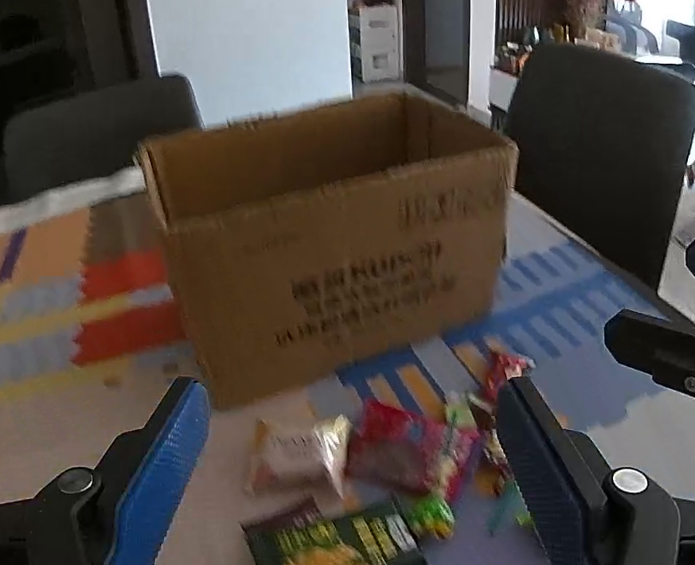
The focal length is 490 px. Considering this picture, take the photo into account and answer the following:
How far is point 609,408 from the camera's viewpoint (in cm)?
31.0

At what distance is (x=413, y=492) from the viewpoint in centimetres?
27.4

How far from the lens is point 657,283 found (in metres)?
0.710

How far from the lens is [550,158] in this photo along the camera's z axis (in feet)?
2.713

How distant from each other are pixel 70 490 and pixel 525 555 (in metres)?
0.252

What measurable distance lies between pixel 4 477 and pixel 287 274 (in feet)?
0.878

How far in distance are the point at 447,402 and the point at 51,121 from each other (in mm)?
788

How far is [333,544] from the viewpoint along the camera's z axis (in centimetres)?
23.5

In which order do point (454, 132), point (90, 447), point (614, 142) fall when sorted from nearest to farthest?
point (90, 447) < point (454, 132) < point (614, 142)

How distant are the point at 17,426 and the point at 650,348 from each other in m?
0.414

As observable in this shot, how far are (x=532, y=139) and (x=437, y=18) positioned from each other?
9.628 ft

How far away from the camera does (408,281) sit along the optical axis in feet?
1.072

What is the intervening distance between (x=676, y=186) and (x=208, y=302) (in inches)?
28.38

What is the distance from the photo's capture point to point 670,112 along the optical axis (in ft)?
2.046

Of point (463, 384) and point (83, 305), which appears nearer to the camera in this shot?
point (463, 384)

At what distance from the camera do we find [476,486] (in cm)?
27.7

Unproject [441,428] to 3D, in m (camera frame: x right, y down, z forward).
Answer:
(0.058, 0.091, 0.292)

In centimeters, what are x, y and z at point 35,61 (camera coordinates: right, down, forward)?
(-210.6, -144.9, 254.8)

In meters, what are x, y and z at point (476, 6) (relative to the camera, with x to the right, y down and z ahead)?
(0.741, -1.571, 2.413)

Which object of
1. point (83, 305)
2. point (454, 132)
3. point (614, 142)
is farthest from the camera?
point (614, 142)

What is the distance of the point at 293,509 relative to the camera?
264 mm

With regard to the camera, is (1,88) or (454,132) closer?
(454,132)

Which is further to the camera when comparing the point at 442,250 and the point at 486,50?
the point at 486,50
